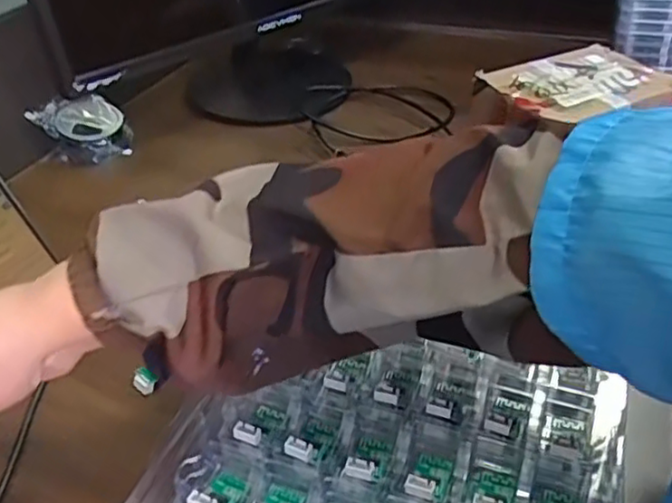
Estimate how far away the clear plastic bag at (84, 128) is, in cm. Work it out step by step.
Endpoints: (29, 122), (122, 111)
Actual size ≈ 9.5 cm
Apparent size = √((122 − 29)² + (122 − 111)²) = 94 px
Focal length ≈ 660 px
Distance = focal length × actual size ÷ apparent size = 660 × 9.5 ÷ 94 = 66.7 cm
